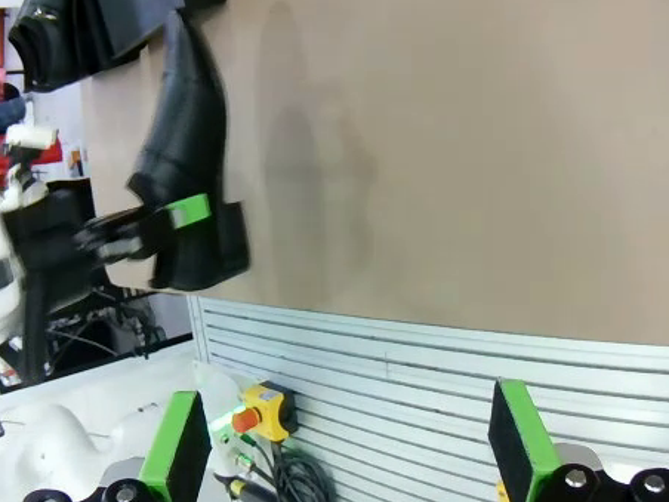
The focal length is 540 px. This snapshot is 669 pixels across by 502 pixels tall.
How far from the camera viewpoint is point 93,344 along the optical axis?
3196mm

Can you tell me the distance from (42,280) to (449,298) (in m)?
0.334

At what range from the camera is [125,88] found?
82.5cm

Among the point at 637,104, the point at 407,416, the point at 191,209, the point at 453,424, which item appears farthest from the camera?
the point at 407,416

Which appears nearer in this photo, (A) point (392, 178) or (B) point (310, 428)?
(A) point (392, 178)

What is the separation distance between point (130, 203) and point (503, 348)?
649 millimetres

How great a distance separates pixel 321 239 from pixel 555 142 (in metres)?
0.270

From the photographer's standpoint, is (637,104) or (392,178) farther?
(392,178)

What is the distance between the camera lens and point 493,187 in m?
0.412

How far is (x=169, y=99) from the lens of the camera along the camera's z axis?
1.500 feet

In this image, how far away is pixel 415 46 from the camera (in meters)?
0.435

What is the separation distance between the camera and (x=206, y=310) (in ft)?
3.425

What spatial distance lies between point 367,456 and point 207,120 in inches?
22.28

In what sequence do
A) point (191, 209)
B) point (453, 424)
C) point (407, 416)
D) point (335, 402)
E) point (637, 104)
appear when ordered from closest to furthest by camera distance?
point (637, 104), point (191, 209), point (453, 424), point (407, 416), point (335, 402)

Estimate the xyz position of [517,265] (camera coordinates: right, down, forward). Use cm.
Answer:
(14.5, 1.2, 41.1)

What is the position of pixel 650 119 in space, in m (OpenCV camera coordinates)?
(0.215, -0.089, 0.313)

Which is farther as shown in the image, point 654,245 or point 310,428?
point 310,428

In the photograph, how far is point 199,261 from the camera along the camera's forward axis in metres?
0.495

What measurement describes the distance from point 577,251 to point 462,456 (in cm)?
39.2

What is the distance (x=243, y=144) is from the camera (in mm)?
626

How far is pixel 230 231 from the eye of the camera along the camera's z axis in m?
0.525

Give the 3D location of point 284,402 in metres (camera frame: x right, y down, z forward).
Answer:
(-0.084, 0.254, 0.876)

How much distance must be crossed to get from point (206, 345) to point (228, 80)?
0.613 meters
